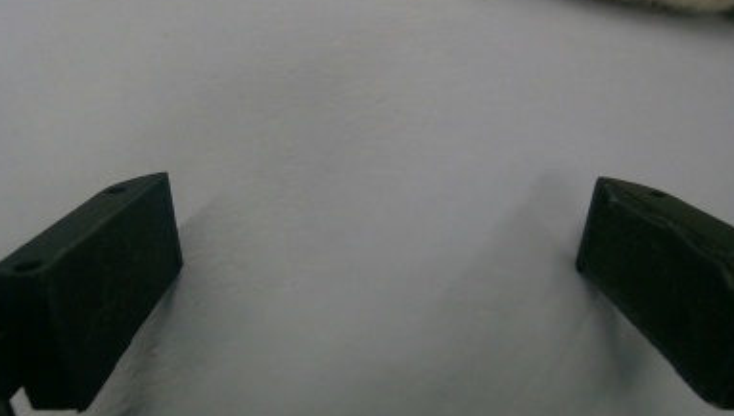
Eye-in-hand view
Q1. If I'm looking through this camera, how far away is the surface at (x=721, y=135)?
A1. Roughly 4.6 inches from the viewpoint.

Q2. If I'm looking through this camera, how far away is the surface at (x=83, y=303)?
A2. Roughly 2.3 inches from the viewpoint.

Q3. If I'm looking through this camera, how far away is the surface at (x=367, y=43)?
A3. Roughly 4.9 inches from the viewpoint.

